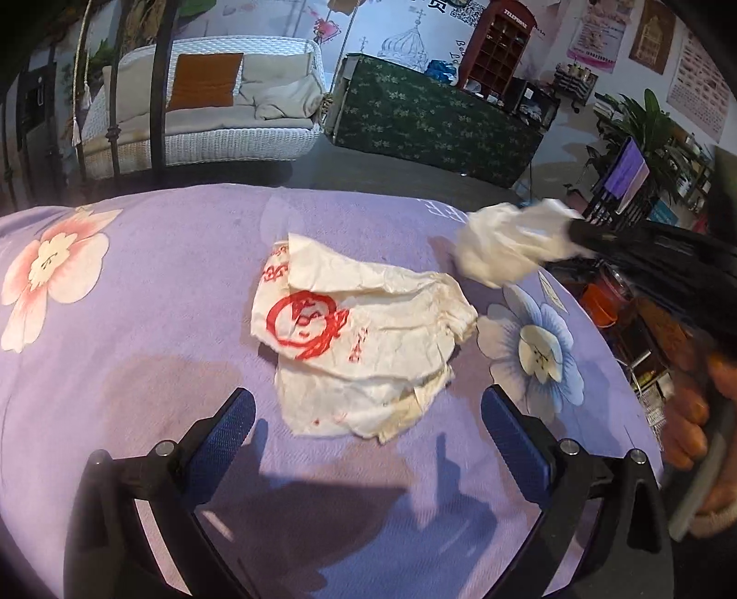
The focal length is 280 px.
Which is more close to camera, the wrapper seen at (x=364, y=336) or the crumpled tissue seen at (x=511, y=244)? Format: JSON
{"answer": "wrapper"}
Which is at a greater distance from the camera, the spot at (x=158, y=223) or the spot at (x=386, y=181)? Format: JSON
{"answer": "spot at (x=386, y=181)"}
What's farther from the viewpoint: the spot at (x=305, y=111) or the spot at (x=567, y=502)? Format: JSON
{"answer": "spot at (x=305, y=111)"}
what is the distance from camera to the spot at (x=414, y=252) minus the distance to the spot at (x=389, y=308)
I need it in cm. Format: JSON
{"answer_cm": 6.9}
